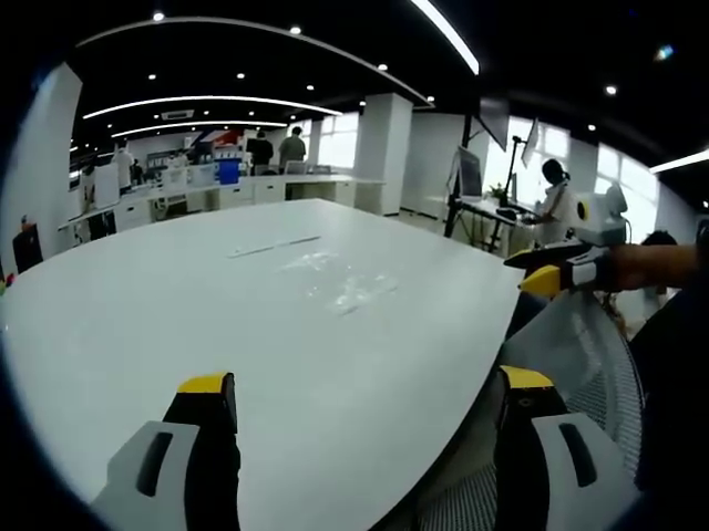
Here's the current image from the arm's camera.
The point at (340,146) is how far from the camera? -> Close to 5369 millimeters.
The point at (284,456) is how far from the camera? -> Close to 157 millimeters.
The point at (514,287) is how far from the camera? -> Close to 545 millimeters.
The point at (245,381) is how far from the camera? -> Close to 231 millimeters.
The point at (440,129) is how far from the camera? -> Close to 4296 millimeters.
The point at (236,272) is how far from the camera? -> Close to 463 millimeters.
